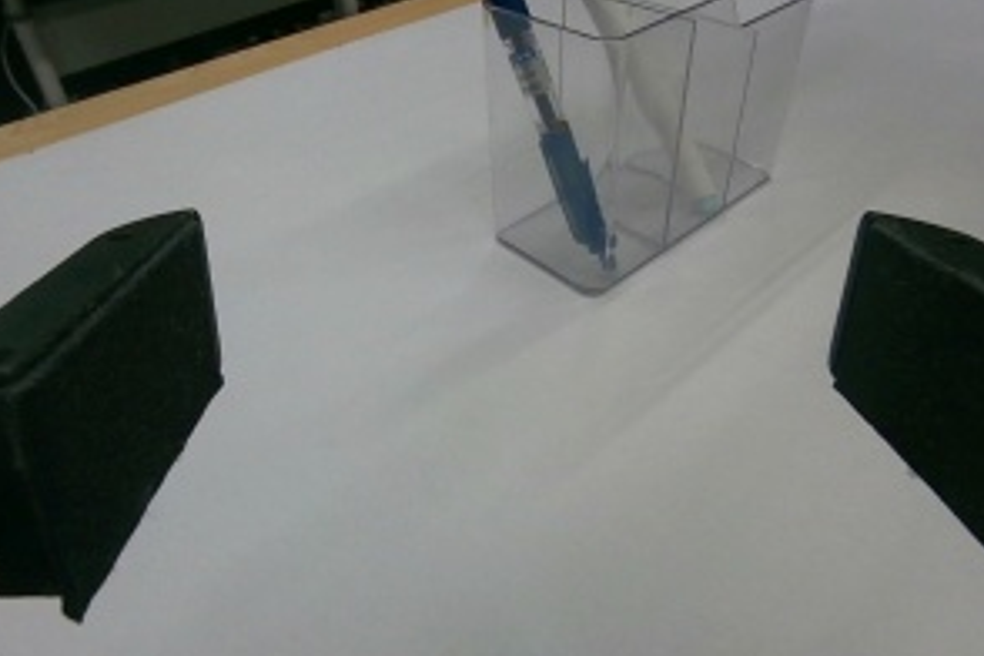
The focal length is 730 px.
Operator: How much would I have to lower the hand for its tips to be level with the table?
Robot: 0.114 m
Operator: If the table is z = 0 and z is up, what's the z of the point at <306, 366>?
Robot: 0.000 m
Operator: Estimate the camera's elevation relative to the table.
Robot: 0.187 m
